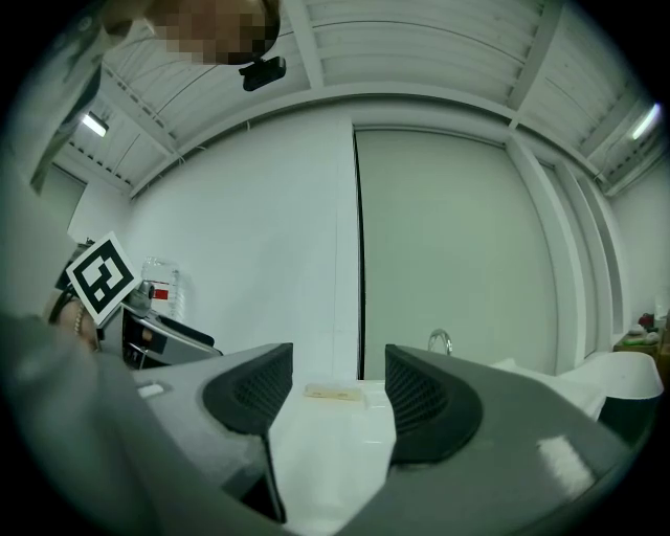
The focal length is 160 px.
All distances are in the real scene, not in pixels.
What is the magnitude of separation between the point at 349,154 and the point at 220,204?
877 millimetres

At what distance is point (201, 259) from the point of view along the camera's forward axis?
80.4cm

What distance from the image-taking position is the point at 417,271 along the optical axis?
0.73 m

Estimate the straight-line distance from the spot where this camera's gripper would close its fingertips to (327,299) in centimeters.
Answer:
52.6

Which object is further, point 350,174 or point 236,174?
point 236,174

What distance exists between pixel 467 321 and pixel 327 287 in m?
0.72

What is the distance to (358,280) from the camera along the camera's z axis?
62.7 cm

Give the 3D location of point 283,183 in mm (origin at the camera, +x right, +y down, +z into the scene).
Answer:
(-289, -482, 819)

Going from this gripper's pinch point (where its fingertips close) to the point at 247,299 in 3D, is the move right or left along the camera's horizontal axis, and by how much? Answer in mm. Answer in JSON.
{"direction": "left", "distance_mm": 399}

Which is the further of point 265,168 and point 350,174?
point 265,168

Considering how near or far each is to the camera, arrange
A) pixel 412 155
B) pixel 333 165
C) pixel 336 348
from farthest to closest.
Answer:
pixel 412 155 → pixel 333 165 → pixel 336 348

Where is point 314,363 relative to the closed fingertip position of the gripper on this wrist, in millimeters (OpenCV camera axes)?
(-70, 329, 469)

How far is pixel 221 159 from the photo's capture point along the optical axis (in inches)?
41.14

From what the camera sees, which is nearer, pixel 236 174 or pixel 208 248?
pixel 208 248

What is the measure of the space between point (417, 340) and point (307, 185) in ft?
3.12

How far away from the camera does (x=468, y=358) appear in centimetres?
58.1

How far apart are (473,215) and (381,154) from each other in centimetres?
72.6

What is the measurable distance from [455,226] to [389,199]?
1.352 ft

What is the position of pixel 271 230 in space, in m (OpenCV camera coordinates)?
(-0.311, -0.187, 0.751)

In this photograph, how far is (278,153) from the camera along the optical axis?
35.61 inches

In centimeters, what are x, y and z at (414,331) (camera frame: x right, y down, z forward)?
(37.5, 29.6, 66.8)

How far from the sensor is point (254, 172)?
895 mm

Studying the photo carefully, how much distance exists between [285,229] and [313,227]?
14.4cm

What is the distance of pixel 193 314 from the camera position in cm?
72.9

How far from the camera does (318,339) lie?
1.955 ft

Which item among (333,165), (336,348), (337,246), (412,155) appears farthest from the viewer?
(412,155)

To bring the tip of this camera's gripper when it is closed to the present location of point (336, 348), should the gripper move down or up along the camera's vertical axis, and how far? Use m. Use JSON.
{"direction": "down", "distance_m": 0.257}
